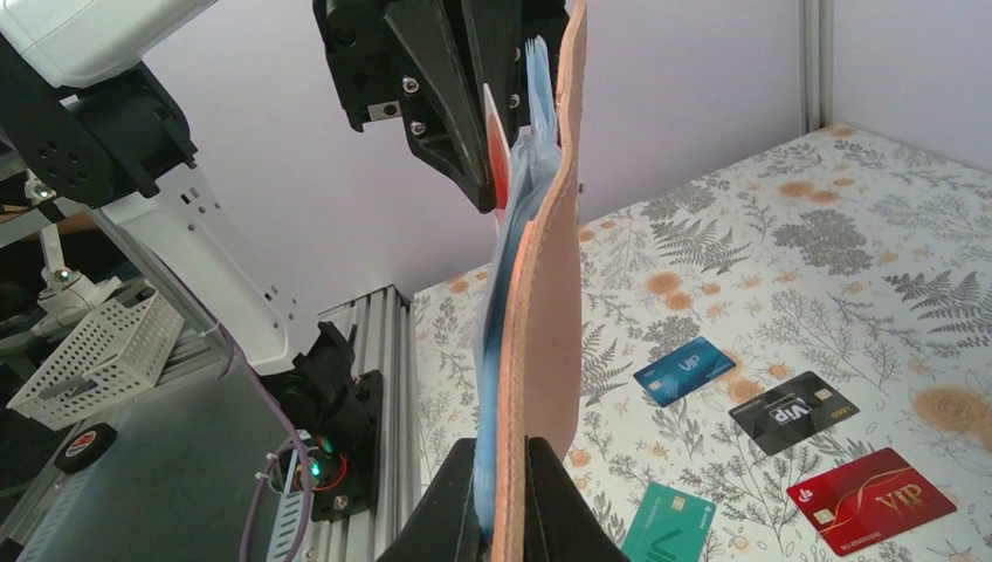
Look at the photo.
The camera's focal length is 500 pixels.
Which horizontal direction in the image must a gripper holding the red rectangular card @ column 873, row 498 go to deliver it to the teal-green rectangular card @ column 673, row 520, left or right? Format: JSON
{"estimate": "left"}
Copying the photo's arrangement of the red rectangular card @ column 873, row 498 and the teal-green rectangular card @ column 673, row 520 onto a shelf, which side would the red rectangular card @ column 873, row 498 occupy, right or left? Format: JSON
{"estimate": "right"}
